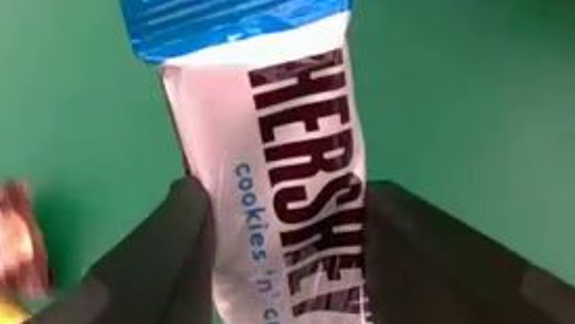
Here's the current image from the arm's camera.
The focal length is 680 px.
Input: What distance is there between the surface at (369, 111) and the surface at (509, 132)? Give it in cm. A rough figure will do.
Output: About 4 cm apart.
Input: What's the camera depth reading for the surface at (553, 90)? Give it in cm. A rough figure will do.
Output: It's roughly 22 cm from the lens.
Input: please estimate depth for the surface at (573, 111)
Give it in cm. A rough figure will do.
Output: It's about 22 cm away.
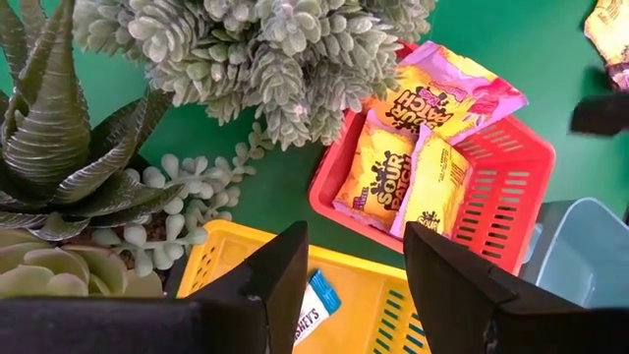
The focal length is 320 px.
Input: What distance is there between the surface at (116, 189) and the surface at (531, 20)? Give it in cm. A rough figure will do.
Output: About 36 cm apart.
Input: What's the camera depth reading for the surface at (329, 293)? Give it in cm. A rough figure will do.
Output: It's roughly 22 cm from the lens.
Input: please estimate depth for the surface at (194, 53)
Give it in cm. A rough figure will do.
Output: It's about 10 cm away.
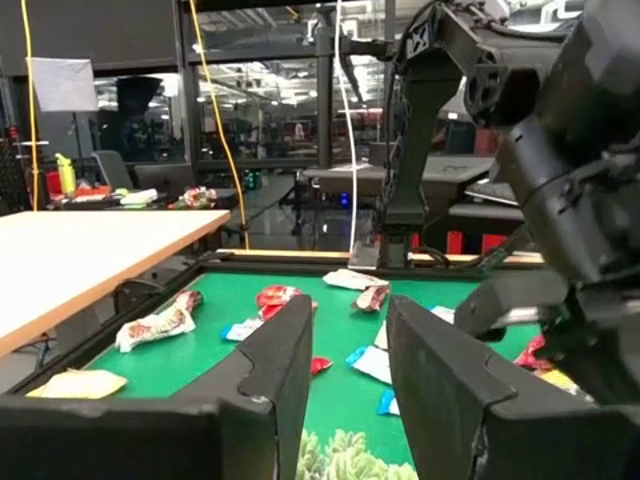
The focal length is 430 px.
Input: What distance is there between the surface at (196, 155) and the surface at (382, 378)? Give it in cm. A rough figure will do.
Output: About 322 cm apart.
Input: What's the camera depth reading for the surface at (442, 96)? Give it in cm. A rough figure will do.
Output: It's roughly 57 cm from the lens.
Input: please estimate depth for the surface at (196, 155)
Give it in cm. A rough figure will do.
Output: It's about 339 cm away.
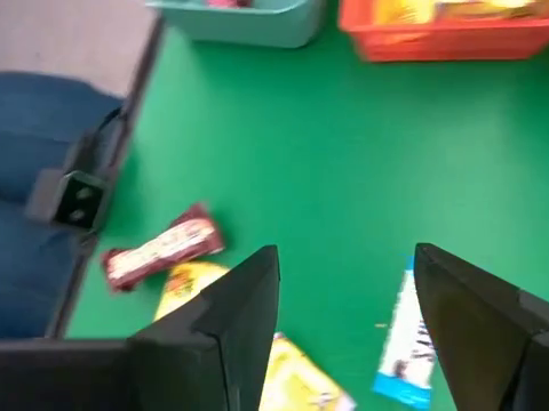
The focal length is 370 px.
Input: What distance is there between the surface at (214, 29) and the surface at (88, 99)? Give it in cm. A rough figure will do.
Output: About 34 cm apart.
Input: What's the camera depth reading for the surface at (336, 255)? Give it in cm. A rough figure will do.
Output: It's roughly 28 cm from the lens.
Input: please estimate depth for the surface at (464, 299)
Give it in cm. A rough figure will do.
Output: It's about 7 cm away.
